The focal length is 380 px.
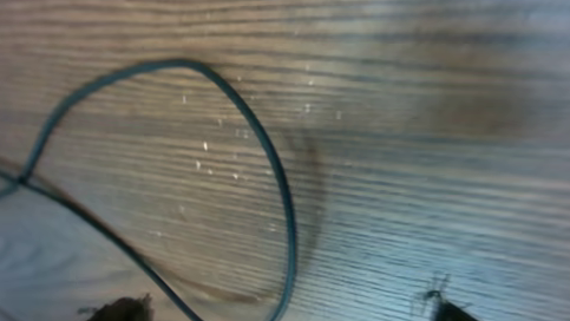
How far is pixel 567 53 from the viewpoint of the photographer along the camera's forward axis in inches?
4.54

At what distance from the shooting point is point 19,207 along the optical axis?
0.25 metres

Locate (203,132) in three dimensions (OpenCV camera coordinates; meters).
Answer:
(-0.037, -0.012, 0.176)

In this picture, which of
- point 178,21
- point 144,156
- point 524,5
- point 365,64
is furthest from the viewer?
point 144,156

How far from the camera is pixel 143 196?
0.20 meters

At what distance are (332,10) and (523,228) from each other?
0.340 ft

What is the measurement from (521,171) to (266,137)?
0.314ft

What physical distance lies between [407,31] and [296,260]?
0.11 m

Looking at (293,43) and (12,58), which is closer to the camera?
(293,43)

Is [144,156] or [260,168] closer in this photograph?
[260,168]

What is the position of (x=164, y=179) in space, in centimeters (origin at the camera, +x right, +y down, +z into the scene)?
(-6.0, 1.0, 19.3)

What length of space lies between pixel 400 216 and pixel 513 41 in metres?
0.07

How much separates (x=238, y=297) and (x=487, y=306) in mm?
116

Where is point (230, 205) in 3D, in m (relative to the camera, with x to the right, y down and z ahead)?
(-0.026, 0.022, 0.181)

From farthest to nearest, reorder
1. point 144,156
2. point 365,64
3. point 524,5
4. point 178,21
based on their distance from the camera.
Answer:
point 144,156 → point 178,21 → point 365,64 → point 524,5

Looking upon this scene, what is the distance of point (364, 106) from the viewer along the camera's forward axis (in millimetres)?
144

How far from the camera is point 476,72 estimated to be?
12.6 cm

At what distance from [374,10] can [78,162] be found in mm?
175

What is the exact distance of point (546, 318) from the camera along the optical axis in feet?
0.45

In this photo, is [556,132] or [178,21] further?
[178,21]

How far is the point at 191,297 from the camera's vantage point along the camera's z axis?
8.23 inches

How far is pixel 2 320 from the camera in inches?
11.87

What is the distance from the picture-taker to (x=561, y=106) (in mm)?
119
